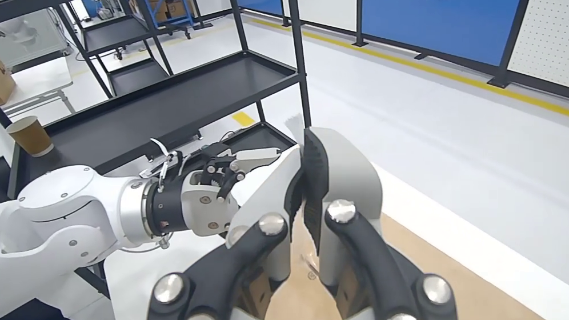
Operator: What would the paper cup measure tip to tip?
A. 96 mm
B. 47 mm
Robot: A
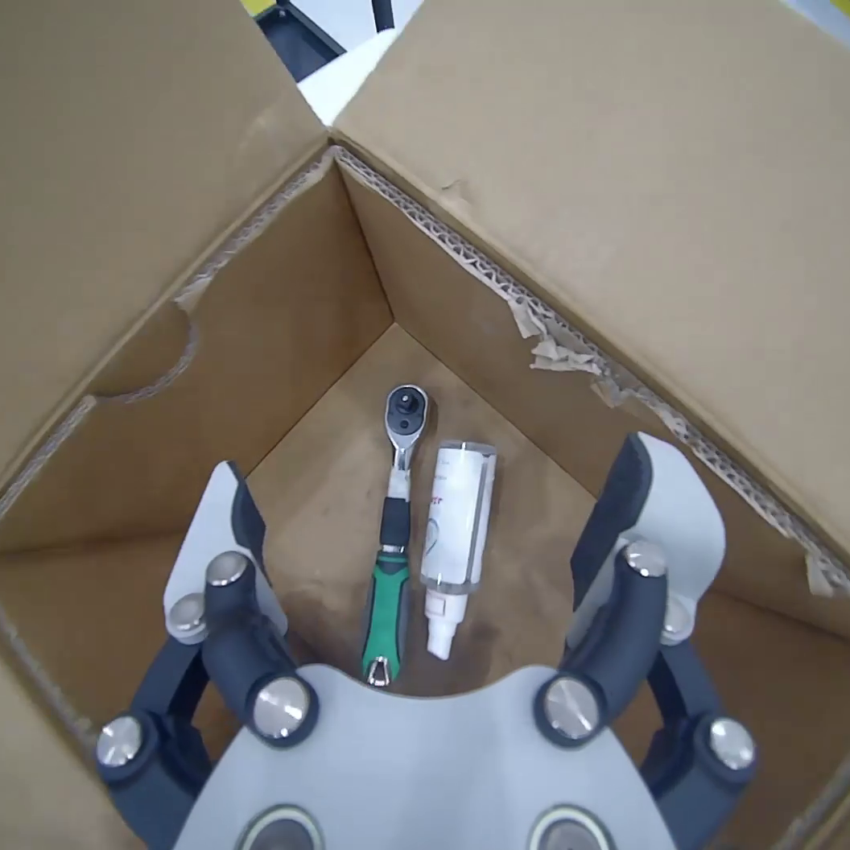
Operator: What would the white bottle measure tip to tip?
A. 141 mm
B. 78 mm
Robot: A
